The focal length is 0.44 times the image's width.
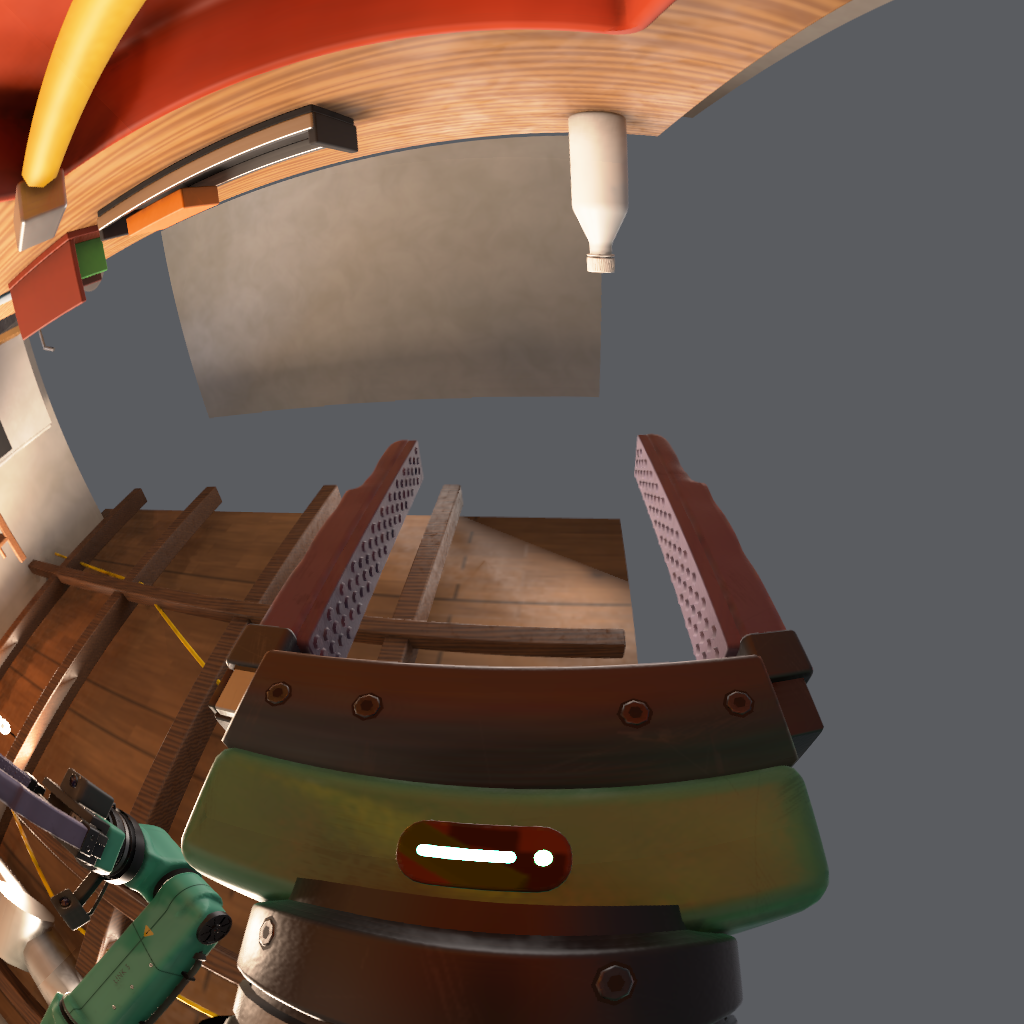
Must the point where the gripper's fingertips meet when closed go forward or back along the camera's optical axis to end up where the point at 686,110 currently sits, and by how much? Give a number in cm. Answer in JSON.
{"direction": "forward", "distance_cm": 11.3}

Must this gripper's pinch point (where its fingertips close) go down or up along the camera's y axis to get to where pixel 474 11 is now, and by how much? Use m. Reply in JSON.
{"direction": "up", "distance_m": 0.141}

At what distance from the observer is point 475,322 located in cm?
430.7

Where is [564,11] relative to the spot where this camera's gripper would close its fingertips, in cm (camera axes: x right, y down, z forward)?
(1.2, -14.4, -8.6)

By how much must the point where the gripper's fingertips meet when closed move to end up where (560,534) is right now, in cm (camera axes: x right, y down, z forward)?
(30.2, 16.3, 268.1)

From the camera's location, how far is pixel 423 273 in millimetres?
4030

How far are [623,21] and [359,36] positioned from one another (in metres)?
0.087

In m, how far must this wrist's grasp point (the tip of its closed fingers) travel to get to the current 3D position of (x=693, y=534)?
0.078

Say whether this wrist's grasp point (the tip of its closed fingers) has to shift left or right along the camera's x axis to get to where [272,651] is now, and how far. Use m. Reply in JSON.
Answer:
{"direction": "left", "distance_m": 0.046}

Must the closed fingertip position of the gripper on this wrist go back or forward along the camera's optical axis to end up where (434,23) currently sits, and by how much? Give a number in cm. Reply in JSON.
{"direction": "back", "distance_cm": 8.5}

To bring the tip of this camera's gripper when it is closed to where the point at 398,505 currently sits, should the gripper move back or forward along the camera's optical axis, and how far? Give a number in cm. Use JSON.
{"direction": "back", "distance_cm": 2.6}

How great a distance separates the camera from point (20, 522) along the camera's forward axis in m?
2.273

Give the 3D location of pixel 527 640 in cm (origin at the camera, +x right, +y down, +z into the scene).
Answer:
(6.5, 54.2, 185.1)

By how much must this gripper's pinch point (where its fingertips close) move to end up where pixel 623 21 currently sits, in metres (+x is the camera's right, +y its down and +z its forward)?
(0.031, -0.143, -0.084)

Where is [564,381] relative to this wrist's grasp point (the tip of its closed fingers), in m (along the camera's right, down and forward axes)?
(0.547, -1.353, 4.434)

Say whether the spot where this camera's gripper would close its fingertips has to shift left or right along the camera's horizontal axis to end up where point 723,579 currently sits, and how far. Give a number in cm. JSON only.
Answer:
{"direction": "right", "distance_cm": 4.0}

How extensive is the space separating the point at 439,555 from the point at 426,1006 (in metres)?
2.434

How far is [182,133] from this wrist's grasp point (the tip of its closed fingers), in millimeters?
351

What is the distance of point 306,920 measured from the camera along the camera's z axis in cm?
2.6
